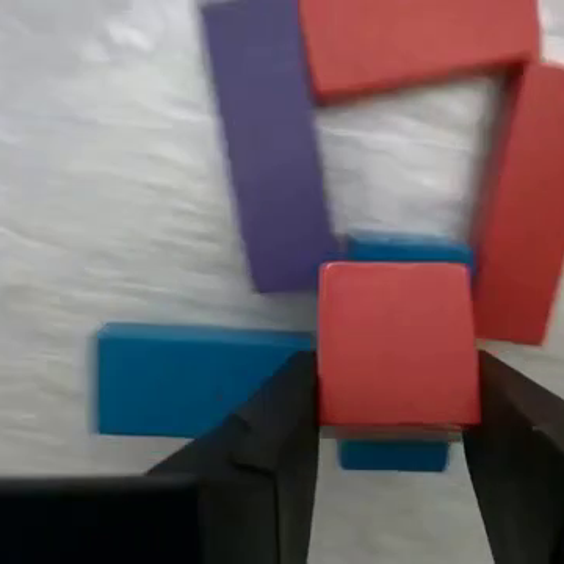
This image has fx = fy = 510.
Suppose the gripper picks items starting from the bottom of the frame and working up. Which of the purple bar or the red cube located at (398, 359) does it pick second?
=> the purple bar
A helper must lay a rope straight from the camera to one object. Which requires the shortest rope, the blue block located at (199, 376) or the red cube located at (398, 359)?
=> the red cube
If the red cube located at (398, 359) slid into the blue block located at (199, 376), which way would the blue block located at (199, 376) get knocked from the camera's view, right or left?
=> left
Moving from the red cube located at (398, 359) to the purple bar, does the horizontal pixel coordinate increase?
=> no
If depth is the z coordinate along the optical axis, pointing away from the lens, is the depth of the blue block located at (199, 376) higher than that of the red cube located at (398, 359)?
=> yes
